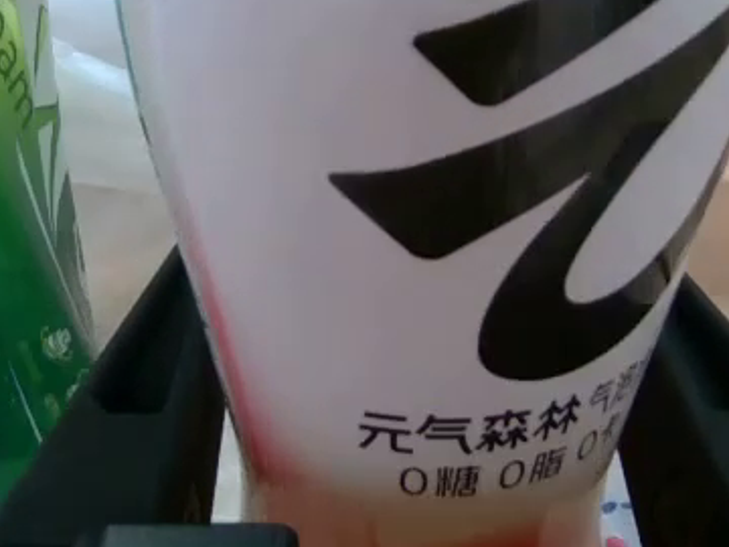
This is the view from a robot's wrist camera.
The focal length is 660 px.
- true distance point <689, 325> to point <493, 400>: 0.04 metres
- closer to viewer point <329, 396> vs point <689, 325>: point <329, 396>
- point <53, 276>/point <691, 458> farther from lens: point <53, 276>
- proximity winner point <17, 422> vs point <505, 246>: point <505, 246>
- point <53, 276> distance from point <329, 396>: 0.08 metres
